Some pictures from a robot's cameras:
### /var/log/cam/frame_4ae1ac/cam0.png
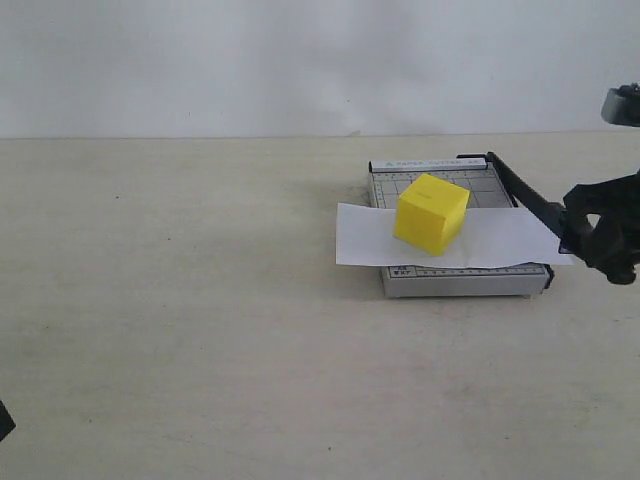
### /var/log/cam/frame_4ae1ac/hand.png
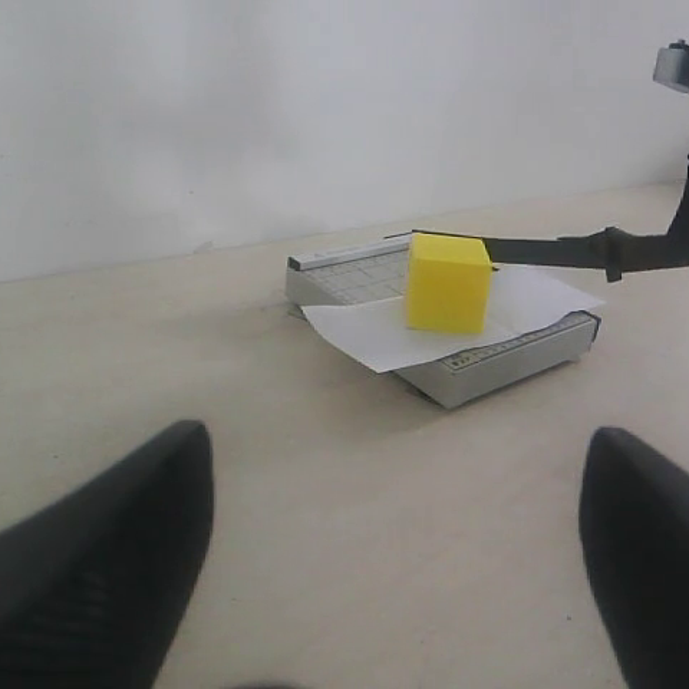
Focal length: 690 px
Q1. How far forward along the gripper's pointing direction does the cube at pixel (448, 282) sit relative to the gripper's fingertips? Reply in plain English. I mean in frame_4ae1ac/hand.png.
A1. Looks like 41 centimetres.

